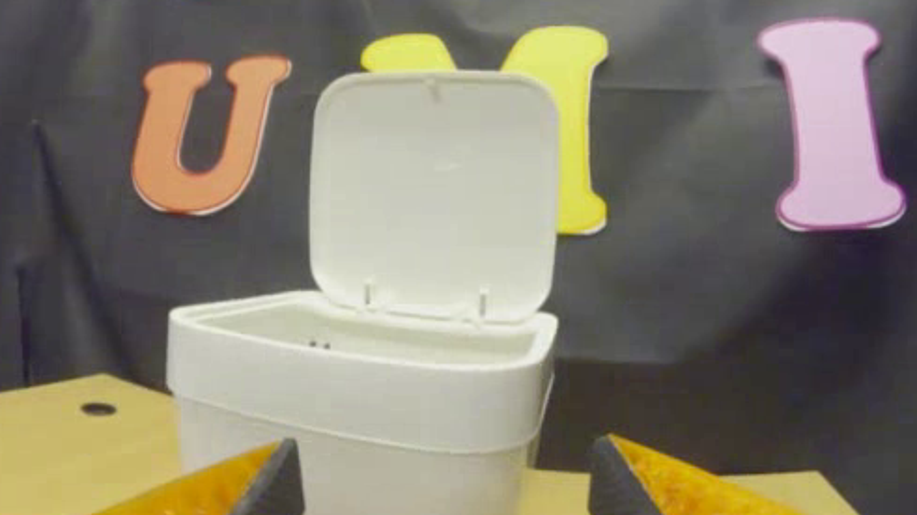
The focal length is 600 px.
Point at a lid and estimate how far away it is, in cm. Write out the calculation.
Location: (437, 139)
Edges: (310, 191), (554, 199)
Size in pixels = √((554 - 310)² + (199 - 191)²) = 244 px
True size ≈ 19.1 cm
Depth = focal length · true size / size in pixels = 600 · 19.1 / 244 = 47.0 cm
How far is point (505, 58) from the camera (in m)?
0.790
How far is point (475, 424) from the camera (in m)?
0.246
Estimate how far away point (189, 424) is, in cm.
27.5
